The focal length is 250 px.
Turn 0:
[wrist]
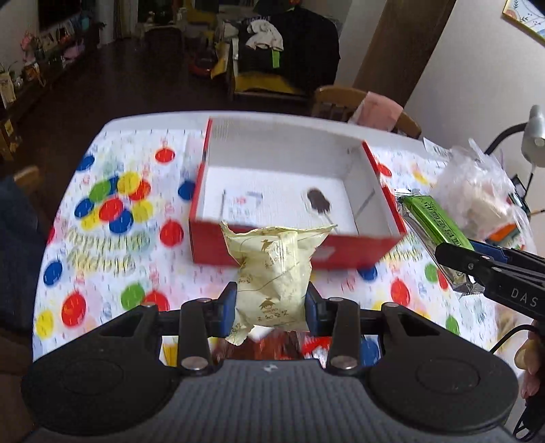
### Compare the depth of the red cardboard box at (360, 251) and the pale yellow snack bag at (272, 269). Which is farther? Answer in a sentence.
It would be the red cardboard box.

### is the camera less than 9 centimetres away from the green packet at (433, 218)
no

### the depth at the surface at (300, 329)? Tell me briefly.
13.5 centimetres.

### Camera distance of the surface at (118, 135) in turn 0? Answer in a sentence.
It's 46.9 centimetres away.

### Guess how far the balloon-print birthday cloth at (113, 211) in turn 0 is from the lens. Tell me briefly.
36.5 centimetres.

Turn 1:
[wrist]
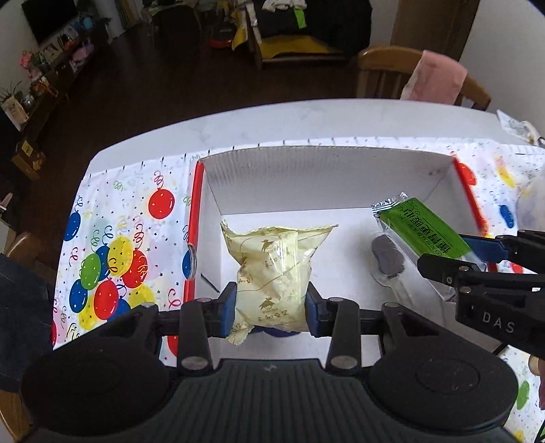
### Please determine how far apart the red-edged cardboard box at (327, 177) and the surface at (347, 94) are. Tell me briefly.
Around 155.1 centimetres, point to point.

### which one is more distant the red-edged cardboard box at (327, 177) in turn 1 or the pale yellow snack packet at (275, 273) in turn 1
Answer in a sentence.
The red-edged cardboard box is the more distant one.

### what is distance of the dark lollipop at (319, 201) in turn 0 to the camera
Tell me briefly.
Roughly 45.4 centimetres.

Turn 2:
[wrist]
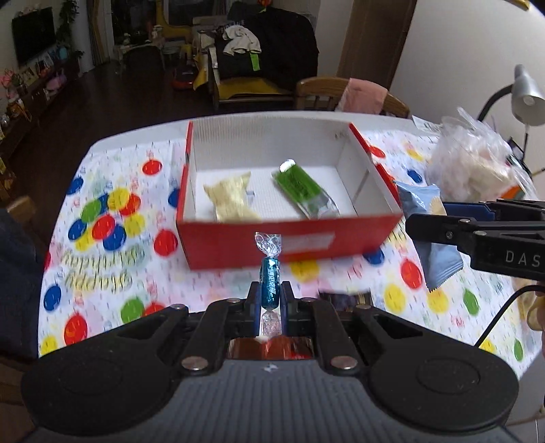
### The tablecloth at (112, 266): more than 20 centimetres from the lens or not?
yes

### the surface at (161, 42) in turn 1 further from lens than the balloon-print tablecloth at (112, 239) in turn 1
yes

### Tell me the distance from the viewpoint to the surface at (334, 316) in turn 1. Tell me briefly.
Somewhere near 10.3 centimetres.

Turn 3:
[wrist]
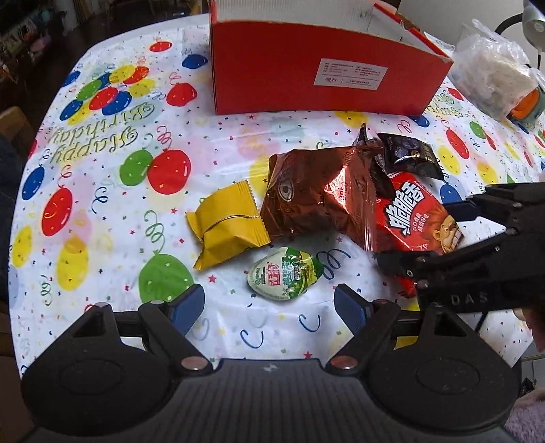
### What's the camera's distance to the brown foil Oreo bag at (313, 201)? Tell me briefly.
Maybe 15.4 centimetres.

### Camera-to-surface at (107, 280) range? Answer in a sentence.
I'd estimate 16.7 centimetres.

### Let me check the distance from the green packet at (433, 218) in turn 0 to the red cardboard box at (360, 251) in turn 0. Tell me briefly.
Straight line: 14.3 centimetres.

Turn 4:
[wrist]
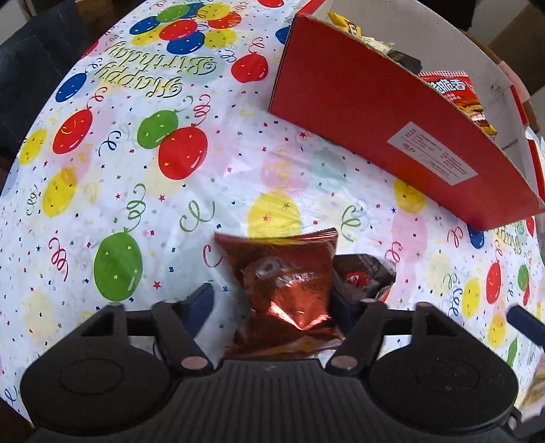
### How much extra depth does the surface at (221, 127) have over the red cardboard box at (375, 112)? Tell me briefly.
Approximately 4.2 centimetres.

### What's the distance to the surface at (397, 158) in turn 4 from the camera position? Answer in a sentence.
That's 19.8 centimetres.

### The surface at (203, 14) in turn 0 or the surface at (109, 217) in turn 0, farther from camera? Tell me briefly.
The surface at (203, 14) in turn 0, by depth.

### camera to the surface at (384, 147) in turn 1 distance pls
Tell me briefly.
Around 22.6 centimetres.

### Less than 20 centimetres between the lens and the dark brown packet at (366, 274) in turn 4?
yes

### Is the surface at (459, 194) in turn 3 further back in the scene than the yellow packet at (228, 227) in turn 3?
yes

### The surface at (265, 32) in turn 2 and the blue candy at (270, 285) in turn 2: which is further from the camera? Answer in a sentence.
The surface at (265, 32) in turn 2 is farther.

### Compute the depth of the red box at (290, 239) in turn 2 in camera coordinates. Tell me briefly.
Roughly 29.4 centimetres.

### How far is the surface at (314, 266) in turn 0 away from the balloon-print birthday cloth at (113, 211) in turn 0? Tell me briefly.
Straight line: 33.4 centimetres.

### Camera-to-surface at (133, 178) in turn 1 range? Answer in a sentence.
I'd say 36.0 centimetres.

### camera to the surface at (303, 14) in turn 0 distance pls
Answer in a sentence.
I'd estimate 142.3 centimetres.

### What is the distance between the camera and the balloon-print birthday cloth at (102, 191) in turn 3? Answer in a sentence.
That's 19.9 centimetres.

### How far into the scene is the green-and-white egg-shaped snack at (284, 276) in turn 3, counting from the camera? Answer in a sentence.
It's about 16.9 centimetres away.

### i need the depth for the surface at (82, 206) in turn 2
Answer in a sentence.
It's about 37.5 centimetres away.

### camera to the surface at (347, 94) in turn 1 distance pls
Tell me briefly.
148.8 centimetres, roughly.

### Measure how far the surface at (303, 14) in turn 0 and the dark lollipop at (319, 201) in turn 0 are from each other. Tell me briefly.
Around 185.2 centimetres, point to point.

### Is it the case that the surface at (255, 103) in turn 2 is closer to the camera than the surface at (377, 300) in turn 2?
no

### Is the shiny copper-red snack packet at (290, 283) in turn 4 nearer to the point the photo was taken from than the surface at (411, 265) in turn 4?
yes

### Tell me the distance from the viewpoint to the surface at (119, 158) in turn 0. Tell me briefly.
43.0 centimetres from the camera.

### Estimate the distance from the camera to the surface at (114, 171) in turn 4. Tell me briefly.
Looks like 18.1 centimetres.

